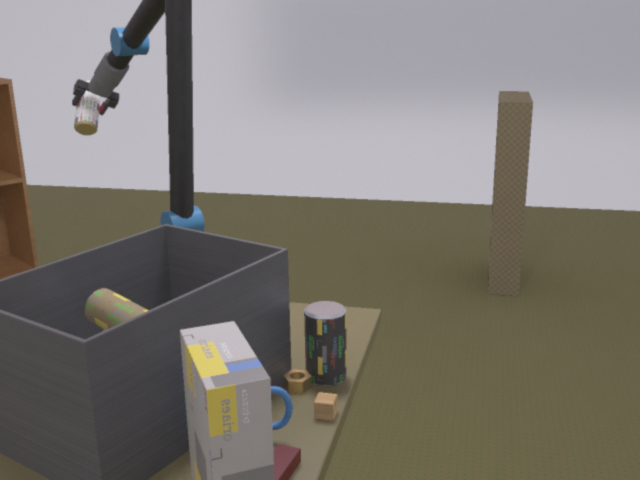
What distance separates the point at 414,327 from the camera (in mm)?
3330

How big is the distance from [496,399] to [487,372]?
0.696ft

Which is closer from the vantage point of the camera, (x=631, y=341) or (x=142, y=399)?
(x=142, y=399)

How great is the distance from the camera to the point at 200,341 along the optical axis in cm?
81.6

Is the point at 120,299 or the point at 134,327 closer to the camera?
the point at 134,327

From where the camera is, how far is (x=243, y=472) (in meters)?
0.754

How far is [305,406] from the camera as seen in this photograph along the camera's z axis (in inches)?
42.23

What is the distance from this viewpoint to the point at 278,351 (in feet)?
3.648

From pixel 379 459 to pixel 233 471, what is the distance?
5.587 ft

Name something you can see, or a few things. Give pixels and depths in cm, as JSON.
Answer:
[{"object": "can", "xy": [326, 343], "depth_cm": 110.0}, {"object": "cube", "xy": [325, 406], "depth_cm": 102.8}]

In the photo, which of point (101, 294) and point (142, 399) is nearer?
point (142, 399)

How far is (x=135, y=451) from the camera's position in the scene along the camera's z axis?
0.884 metres

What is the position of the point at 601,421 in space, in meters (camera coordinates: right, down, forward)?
(1.005, 0.648, 2.553)

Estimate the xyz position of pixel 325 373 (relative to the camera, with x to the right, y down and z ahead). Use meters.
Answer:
(0.009, 0.208, 1.116)

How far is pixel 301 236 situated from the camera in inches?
185.07

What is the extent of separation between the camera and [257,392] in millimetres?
732

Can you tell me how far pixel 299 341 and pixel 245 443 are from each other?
1.777 feet

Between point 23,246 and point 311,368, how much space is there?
1600 millimetres
